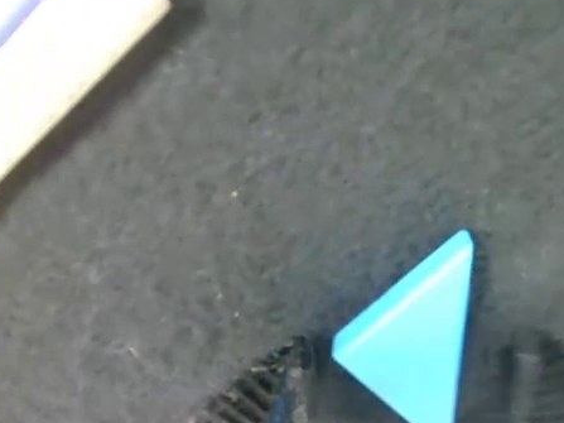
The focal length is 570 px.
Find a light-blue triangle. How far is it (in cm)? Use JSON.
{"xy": [414, 341], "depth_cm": 10.5}
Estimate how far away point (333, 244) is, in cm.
10.9
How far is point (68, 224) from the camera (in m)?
0.107
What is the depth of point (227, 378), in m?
0.123
